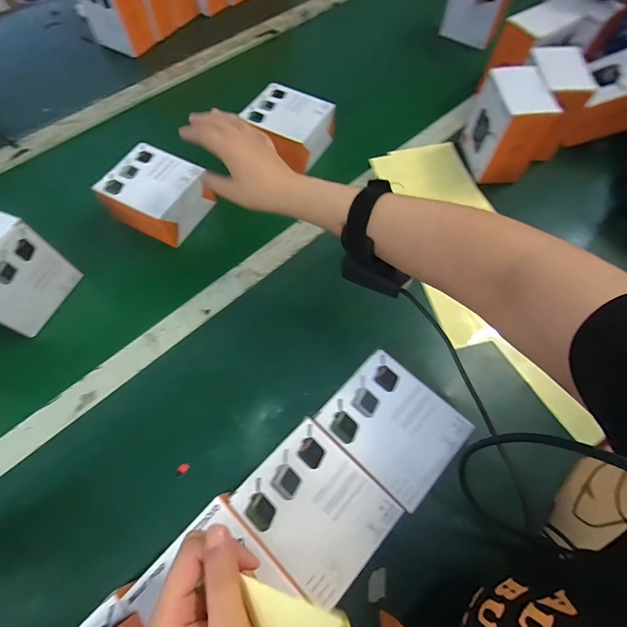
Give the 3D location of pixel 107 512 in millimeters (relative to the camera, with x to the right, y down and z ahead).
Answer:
(-205, 199, 355)

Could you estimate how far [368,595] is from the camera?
32.4cm

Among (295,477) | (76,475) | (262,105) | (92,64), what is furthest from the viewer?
(92,64)

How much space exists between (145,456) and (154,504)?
49 mm

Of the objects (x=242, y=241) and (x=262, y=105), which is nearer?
(x=262, y=105)

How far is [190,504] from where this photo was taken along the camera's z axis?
349mm

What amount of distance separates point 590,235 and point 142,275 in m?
0.709

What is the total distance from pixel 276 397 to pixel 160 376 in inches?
5.39

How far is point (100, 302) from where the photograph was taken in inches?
21.04

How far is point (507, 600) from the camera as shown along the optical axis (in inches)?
8.72

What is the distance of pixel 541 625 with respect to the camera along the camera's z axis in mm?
194

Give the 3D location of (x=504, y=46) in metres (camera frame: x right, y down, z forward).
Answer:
(0.292, -0.407, 0.543)

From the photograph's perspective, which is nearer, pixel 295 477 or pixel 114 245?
pixel 295 477

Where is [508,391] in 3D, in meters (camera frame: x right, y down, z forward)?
(0.223, 0.089, 0.406)

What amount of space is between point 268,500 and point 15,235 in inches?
14.86

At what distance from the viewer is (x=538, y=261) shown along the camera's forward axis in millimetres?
245

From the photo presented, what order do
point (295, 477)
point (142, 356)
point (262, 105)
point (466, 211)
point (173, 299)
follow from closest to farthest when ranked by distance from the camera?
point (466, 211) < point (295, 477) < point (142, 356) < point (262, 105) < point (173, 299)

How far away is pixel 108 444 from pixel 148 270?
28.3 centimetres

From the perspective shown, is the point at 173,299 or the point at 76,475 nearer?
the point at 76,475

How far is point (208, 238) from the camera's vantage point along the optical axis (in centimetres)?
59.0

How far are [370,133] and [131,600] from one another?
1072mm

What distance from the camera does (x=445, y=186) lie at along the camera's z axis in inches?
20.83

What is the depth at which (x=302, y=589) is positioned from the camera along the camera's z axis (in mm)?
273
